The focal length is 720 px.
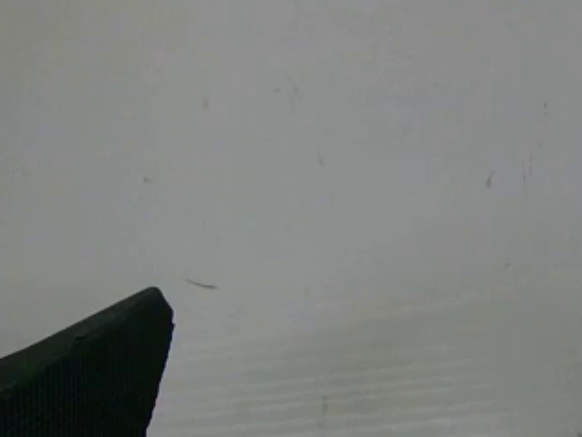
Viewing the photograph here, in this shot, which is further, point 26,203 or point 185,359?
point 26,203

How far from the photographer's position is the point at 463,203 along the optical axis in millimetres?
260

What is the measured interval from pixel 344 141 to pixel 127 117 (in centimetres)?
9.8

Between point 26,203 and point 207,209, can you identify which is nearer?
point 207,209

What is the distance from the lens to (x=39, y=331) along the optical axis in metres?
0.28

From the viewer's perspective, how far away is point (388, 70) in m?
0.30

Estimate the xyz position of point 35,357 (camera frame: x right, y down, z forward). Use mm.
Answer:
(-36, 20, 110)

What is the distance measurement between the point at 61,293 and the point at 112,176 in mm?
53

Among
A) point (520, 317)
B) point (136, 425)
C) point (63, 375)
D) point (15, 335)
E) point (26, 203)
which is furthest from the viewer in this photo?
point (26, 203)

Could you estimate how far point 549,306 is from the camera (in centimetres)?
23.2

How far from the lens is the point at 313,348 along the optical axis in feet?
0.81

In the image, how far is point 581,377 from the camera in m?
0.22

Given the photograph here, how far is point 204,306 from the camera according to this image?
0.27 m

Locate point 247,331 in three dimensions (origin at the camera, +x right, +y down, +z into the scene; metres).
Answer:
(-0.014, 0.040, 0.256)

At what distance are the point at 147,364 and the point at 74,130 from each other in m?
0.20

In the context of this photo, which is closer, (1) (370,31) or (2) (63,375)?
(2) (63,375)

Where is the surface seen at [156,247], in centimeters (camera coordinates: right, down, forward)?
(-5.0, 1.1, 28.4)

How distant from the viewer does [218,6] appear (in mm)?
345

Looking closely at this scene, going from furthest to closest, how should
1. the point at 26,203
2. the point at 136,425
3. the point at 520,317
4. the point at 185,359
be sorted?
1. the point at 26,203
2. the point at 185,359
3. the point at 520,317
4. the point at 136,425

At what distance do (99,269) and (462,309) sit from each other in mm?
137

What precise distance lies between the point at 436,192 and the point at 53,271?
0.15m

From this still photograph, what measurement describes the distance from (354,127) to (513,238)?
8.1 cm

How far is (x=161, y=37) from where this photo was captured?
0.34m
